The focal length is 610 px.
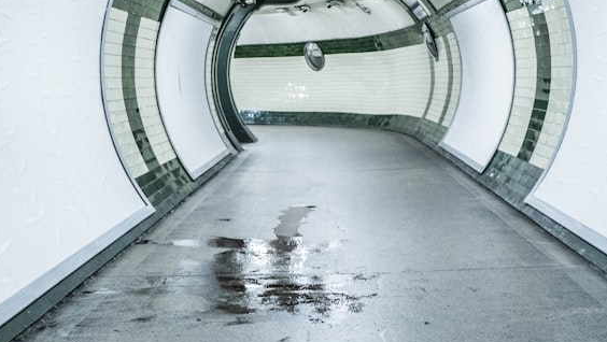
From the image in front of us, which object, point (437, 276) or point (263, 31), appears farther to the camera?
point (263, 31)

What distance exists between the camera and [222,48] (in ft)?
45.6

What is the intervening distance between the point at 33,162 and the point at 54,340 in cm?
137

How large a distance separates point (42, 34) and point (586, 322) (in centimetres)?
442

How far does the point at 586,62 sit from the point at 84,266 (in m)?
4.94

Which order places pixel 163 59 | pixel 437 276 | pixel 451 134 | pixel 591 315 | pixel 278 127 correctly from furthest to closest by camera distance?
pixel 278 127
pixel 451 134
pixel 163 59
pixel 437 276
pixel 591 315

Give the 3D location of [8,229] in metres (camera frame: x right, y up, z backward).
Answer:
(-1.94, -0.38, -4.07)

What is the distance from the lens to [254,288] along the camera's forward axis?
473 cm

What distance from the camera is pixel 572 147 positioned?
615 cm

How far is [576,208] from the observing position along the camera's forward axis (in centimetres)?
575

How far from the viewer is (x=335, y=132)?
17.8m

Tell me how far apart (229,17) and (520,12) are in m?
6.94

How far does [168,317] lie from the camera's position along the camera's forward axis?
165 inches

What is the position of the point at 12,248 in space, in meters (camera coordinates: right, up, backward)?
(-1.92, -0.51, -4.08)

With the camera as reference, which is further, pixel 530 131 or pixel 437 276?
pixel 530 131

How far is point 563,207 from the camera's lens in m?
6.05

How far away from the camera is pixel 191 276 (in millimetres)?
5021

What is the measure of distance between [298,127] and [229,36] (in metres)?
6.65

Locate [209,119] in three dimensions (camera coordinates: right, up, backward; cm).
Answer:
(-176, 97, -1146)

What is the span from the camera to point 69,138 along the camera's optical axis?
5.19m

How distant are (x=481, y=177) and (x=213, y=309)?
19.0 ft

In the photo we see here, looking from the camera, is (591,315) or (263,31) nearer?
(591,315)

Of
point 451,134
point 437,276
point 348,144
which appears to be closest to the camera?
point 437,276
